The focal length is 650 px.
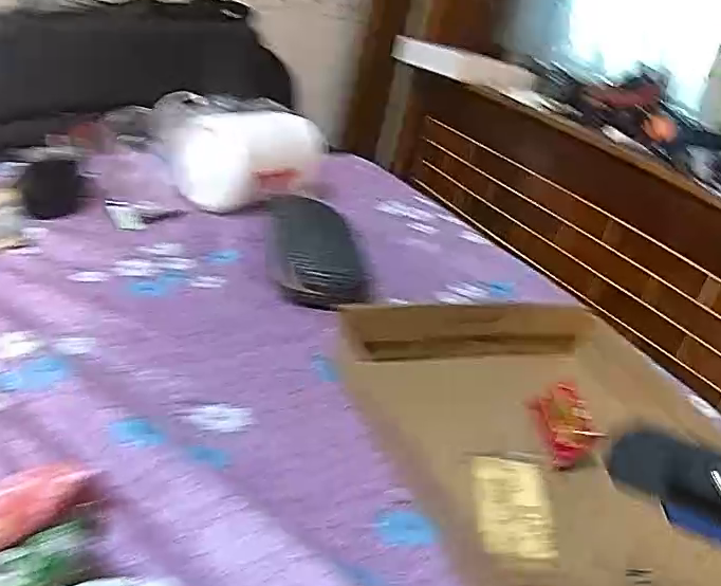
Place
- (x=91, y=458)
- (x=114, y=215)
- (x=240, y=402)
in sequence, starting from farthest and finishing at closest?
1. (x=114, y=215)
2. (x=240, y=402)
3. (x=91, y=458)

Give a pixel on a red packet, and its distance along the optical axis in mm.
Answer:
(569, 423), 350 mm

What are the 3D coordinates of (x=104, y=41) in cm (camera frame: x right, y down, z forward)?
(-58.4, -62.4, 137.7)

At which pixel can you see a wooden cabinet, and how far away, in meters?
(638, 233), 1.023 meters

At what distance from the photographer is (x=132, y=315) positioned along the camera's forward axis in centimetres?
39.3

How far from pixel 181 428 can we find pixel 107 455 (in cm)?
4.2

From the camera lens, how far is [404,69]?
158.5 centimetres

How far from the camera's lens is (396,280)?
0.51 m

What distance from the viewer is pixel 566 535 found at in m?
0.29

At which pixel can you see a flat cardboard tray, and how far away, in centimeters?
[595,518], 30.8 centimeters

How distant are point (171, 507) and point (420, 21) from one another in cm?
150.0

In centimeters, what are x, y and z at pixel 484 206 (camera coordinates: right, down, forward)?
(25.1, -18.4, 132.5)

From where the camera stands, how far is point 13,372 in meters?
0.32

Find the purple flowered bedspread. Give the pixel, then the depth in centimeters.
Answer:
(119, 360), 34.8 centimeters

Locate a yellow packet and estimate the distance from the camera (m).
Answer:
(516, 513), 0.285 m

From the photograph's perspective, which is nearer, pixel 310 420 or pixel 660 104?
pixel 310 420

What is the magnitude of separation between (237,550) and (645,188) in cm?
96.6

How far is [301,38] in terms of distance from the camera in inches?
72.20

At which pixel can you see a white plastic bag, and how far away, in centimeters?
(246, 153), 54.2 centimeters

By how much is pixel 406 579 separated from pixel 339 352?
0.483 ft

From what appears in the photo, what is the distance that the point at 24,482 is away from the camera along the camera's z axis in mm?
226

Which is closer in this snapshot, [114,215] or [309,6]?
[114,215]

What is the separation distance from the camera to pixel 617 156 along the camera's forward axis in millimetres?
1047
